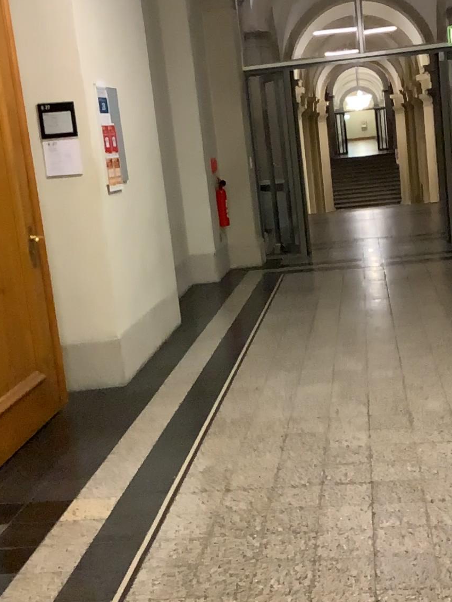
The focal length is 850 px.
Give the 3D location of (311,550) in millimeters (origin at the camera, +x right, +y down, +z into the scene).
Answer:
(295, 855, 2940)

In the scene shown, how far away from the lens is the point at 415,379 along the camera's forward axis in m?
4.65

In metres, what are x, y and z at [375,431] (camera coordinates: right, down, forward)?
(0.70, 0.61, 3.97)

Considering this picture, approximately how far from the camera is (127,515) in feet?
11.2

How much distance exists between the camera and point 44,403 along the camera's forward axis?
4.59 meters

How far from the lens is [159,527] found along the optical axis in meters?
3.26

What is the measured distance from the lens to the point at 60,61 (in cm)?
493

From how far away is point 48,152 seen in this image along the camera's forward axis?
4.90 metres

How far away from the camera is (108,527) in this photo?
3.32 m

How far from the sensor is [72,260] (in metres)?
5.04

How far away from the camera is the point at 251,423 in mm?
4279
